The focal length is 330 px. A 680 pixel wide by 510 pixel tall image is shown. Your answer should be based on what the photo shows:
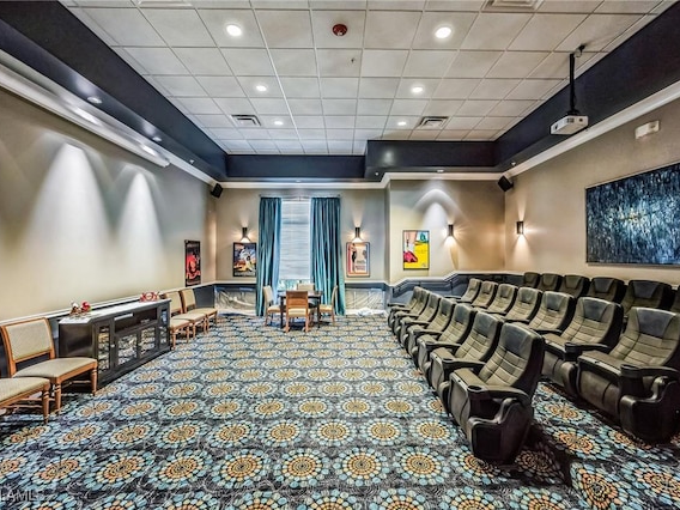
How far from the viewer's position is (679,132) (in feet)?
12.1

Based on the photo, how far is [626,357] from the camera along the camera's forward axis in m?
2.92

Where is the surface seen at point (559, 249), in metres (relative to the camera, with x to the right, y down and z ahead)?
(4.02, -0.10, 5.88)

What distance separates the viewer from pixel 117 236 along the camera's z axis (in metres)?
5.09

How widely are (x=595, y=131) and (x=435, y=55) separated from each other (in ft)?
9.90

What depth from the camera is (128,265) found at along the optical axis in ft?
17.6

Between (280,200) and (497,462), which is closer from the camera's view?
(497,462)

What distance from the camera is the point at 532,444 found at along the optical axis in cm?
255

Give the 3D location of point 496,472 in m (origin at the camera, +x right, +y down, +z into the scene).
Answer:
(1.09, 1.52, 2.26)

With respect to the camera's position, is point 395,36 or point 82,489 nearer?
point 82,489

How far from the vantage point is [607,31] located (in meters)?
3.36

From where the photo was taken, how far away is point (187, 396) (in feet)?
11.9

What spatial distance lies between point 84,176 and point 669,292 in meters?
7.38

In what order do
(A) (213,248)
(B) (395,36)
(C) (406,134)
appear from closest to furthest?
(B) (395,36)
(C) (406,134)
(A) (213,248)

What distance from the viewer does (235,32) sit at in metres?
3.44

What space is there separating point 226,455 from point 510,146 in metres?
6.59

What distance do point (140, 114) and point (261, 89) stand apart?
164 cm

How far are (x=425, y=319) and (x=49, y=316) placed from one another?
4.87 meters

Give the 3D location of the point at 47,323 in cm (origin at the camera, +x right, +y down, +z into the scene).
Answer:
(-323, 76, 366)

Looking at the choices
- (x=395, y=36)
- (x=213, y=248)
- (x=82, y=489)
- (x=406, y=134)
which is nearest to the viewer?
(x=82, y=489)

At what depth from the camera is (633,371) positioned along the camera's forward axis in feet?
8.09

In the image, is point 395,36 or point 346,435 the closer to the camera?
point 346,435

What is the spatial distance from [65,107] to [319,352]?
4583mm
